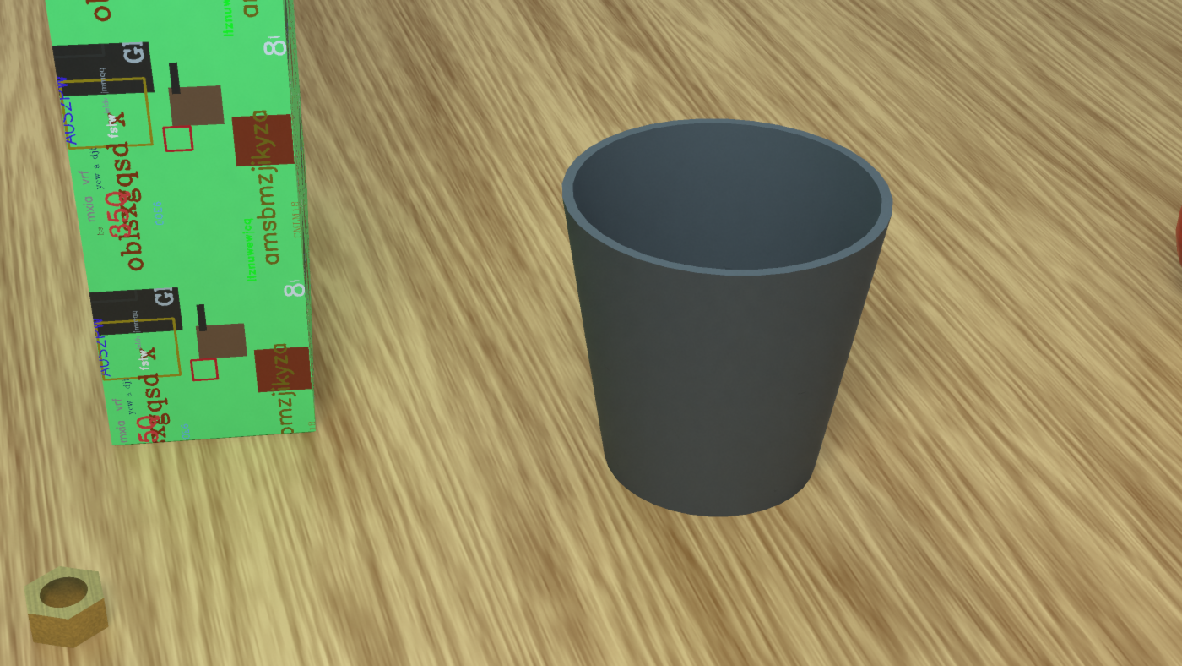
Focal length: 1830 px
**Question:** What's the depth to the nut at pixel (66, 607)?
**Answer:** about 47.4 cm

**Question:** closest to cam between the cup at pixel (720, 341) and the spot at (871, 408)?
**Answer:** the cup at pixel (720, 341)

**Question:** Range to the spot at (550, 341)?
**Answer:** about 60.3 cm

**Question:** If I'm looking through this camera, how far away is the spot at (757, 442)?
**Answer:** about 50.9 cm

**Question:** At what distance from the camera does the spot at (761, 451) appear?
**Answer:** about 51.2 cm

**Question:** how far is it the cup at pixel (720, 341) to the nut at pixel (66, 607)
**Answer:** about 18.3 cm

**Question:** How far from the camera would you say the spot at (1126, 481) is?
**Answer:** about 54.5 cm

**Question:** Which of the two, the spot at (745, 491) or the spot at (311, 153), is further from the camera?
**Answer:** the spot at (311, 153)

